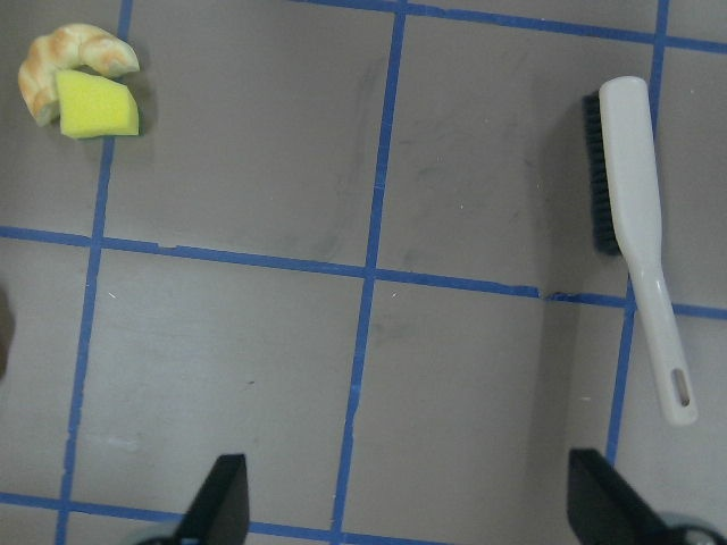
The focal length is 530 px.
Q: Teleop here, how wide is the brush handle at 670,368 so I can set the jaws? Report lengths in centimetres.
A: 2.5 cm
